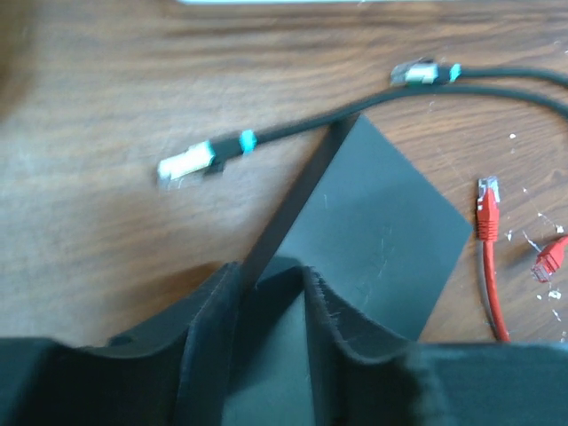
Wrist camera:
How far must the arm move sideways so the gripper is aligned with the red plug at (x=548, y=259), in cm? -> The left/right gap between the gripper fingers and the red plug at (x=548, y=259) measures 20.2 centimeters to the right.
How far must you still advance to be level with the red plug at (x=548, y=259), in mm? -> Only counting the approach direction, the red plug at (x=548, y=259) is forward of the fingertip plane by 64 millimeters.
